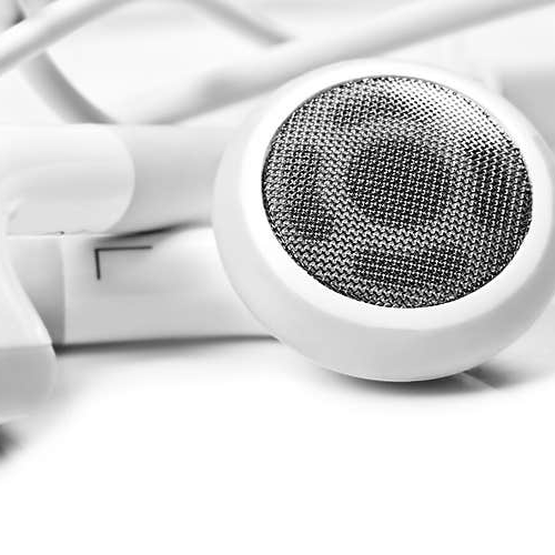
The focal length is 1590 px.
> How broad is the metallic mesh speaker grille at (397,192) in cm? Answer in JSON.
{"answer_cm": 1.3}
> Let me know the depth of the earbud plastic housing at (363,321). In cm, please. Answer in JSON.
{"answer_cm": 7.5}
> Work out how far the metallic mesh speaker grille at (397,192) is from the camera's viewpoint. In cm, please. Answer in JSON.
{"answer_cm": 7.7}
